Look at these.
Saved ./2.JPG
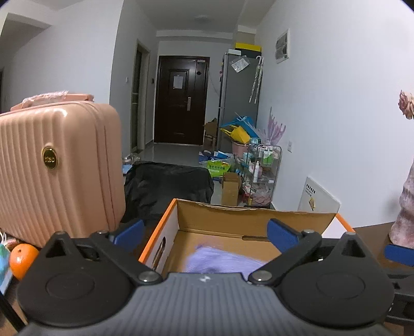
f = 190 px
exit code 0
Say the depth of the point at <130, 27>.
217 cm
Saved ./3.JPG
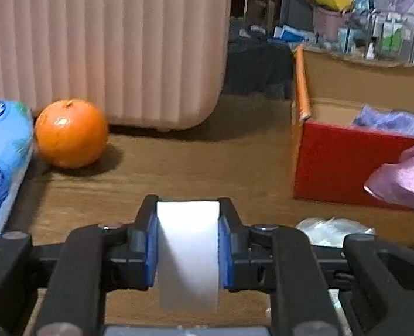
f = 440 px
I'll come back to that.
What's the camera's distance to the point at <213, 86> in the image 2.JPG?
416 cm
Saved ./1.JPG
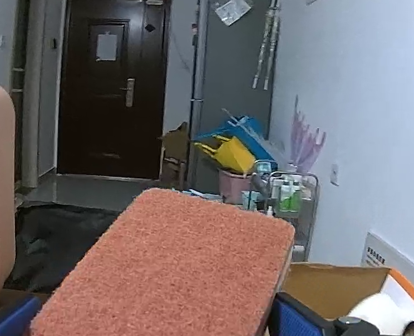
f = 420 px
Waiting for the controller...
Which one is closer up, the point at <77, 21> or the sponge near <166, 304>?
the sponge near <166, 304>
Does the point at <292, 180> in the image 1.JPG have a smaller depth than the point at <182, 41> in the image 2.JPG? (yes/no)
yes
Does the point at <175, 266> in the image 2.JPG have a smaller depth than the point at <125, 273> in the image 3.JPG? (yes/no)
no
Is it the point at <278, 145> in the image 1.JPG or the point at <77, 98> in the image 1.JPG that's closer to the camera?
the point at <278, 145> in the image 1.JPG
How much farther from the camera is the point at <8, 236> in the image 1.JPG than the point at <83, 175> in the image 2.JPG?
19 cm
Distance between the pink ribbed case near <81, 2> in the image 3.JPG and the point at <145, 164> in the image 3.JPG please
16 cm
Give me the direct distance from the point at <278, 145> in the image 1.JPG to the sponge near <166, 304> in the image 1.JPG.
260 cm
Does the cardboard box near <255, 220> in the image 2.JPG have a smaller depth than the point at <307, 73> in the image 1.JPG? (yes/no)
yes
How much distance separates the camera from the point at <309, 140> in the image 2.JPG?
127 cm
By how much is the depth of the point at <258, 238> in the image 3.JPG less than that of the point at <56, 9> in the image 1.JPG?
394 cm
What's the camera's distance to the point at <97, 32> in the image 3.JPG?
37 cm
